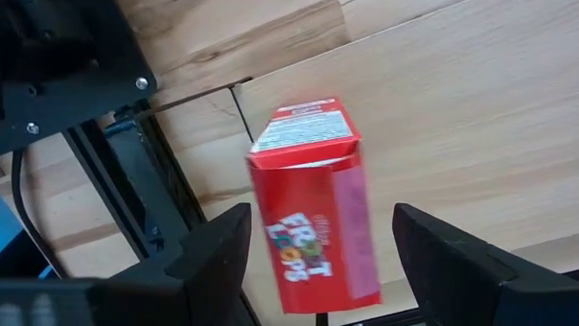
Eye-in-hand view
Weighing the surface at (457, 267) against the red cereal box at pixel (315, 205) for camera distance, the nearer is the surface at (457, 267).
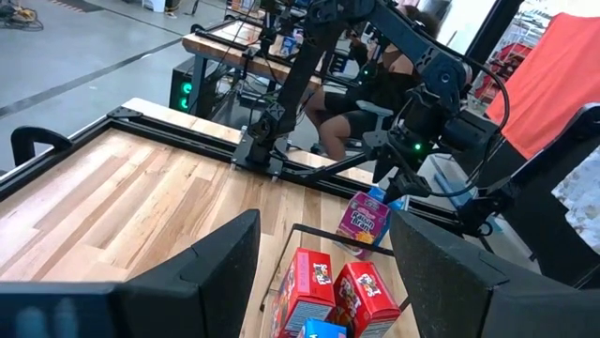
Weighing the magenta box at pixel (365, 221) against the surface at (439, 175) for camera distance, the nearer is the magenta box at pixel (365, 221).
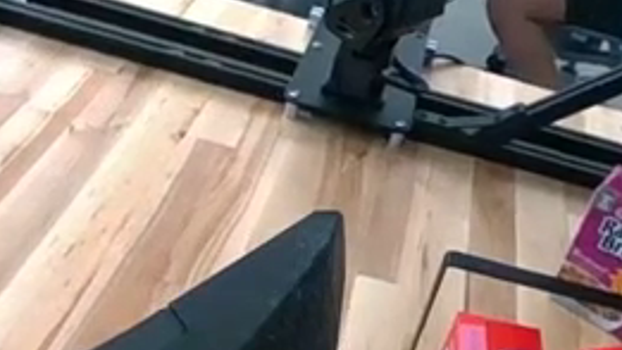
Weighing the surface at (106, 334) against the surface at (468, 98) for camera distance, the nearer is the surface at (106, 334).
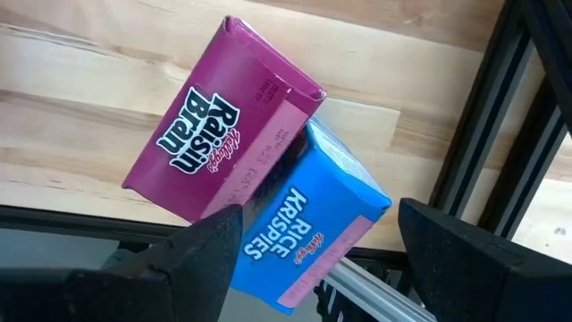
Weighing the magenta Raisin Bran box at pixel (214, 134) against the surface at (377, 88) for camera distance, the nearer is the magenta Raisin Bran box at pixel (214, 134).
